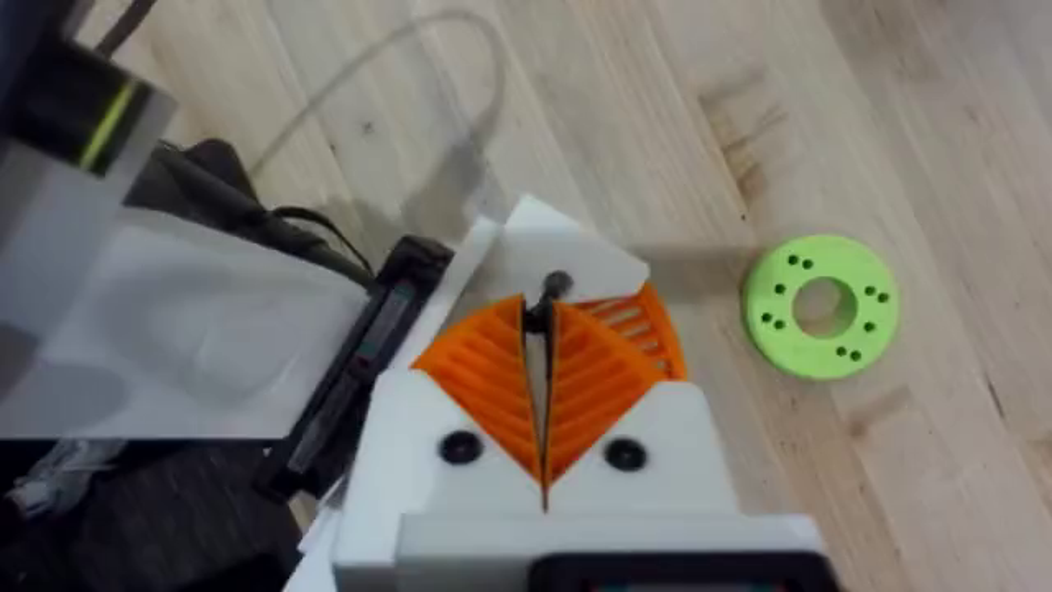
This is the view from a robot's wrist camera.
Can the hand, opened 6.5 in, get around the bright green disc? yes
